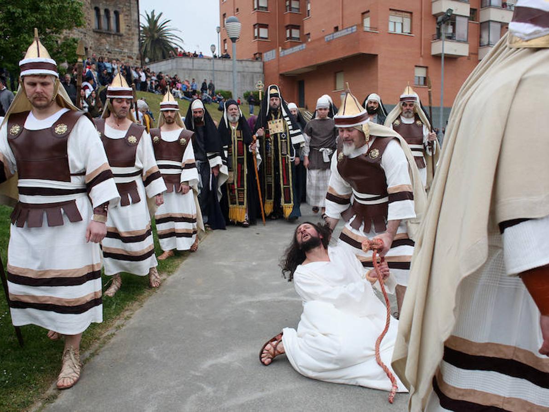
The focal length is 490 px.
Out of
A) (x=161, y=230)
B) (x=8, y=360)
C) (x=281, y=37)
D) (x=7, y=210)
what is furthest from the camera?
(x=281, y=37)

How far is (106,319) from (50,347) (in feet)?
2.33

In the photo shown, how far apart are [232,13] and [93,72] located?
1189 inches

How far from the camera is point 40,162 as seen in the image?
354 cm

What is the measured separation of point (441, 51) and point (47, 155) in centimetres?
3285

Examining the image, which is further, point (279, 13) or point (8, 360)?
point (279, 13)

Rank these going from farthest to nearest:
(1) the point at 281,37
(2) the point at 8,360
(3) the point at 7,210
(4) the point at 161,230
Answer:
(1) the point at 281,37 > (3) the point at 7,210 > (4) the point at 161,230 > (2) the point at 8,360

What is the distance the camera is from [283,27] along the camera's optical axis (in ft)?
144

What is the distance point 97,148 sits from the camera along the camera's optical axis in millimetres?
3657

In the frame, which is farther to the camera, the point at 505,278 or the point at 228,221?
the point at 228,221

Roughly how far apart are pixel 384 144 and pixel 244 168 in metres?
5.65

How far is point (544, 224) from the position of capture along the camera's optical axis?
1.42 metres

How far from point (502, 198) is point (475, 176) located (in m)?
0.11

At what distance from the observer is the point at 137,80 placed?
2806 cm

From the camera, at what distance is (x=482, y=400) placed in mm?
1762

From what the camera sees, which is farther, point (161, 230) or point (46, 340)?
point (161, 230)

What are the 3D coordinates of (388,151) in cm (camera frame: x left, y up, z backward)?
(-94, 45, -396)

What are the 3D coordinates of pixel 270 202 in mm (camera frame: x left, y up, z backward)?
(78, 70, -9965)

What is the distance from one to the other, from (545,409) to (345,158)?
8.79 ft

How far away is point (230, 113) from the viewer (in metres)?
9.07

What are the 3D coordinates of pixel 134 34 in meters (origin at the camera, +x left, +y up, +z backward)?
(13.05, 16.06, -45.68)

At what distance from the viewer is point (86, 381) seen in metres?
3.61

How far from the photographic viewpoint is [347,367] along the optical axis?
3415 mm
